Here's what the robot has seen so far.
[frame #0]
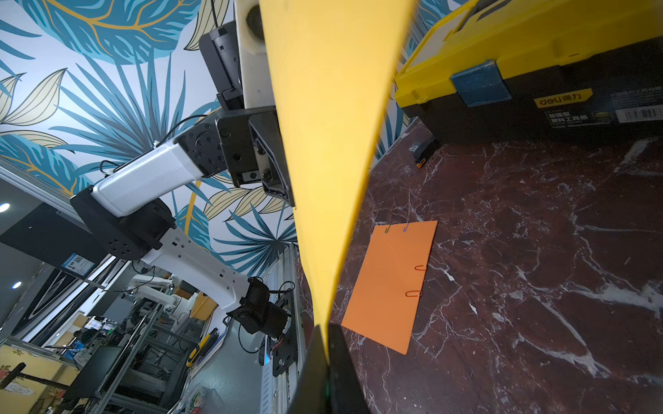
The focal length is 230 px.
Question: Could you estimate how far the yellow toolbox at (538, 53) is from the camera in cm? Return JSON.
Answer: {"result_cm": 24.8}

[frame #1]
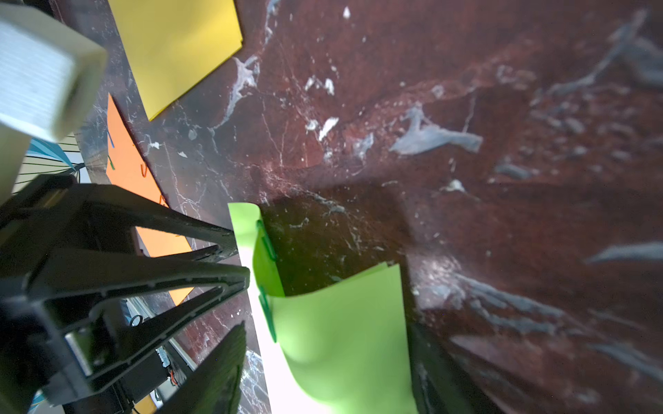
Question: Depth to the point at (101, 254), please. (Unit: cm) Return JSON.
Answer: {"result_cm": 9.7}

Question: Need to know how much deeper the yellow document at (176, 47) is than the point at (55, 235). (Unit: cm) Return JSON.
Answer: {"result_cm": 5.0}

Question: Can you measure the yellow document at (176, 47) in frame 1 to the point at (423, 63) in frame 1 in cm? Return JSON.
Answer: {"result_cm": 15.2}

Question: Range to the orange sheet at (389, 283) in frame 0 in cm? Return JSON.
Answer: {"result_cm": 41.9}

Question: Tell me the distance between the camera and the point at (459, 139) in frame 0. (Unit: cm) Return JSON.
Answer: {"result_cm": 47.0}

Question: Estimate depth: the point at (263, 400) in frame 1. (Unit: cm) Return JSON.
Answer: {"result_cm": 22.2}

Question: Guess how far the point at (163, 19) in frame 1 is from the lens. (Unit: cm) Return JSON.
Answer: {"result_cm": 14.4}

